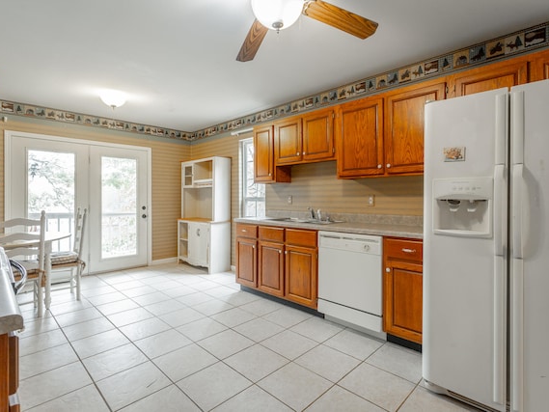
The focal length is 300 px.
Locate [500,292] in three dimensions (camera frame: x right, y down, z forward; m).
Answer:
(1.26, 0.49, 1.73)

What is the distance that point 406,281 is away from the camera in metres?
2.47

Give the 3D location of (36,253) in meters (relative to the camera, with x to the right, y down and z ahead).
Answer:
(-2.44, 0.48, 3.06)

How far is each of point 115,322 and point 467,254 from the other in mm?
3086

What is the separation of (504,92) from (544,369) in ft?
4.90

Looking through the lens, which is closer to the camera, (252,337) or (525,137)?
(525,137)

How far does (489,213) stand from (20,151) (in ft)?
17.4

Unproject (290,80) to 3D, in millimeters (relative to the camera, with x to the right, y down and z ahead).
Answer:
(181, -1408, 3425)

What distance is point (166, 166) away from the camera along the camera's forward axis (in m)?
5.62

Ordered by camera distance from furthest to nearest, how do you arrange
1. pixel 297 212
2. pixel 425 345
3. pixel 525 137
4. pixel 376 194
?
pixel 297 212 → pixel 376 194 → pixel 425 345 → pixel 525 137

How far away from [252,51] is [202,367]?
234 cm

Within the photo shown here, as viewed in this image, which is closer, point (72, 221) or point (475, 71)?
point (475, 71)

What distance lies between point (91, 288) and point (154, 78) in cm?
286

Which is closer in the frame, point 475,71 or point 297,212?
point 475,71

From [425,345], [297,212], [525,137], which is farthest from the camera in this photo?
[297,212]

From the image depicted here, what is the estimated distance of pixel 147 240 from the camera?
17.6ft

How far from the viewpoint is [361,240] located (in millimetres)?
2746

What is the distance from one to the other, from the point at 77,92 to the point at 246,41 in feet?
9.04

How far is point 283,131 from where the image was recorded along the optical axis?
12.6ft

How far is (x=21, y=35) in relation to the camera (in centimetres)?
242

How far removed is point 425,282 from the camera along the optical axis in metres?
2.03

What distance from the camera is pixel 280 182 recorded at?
4.21 meters

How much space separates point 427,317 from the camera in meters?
2.01
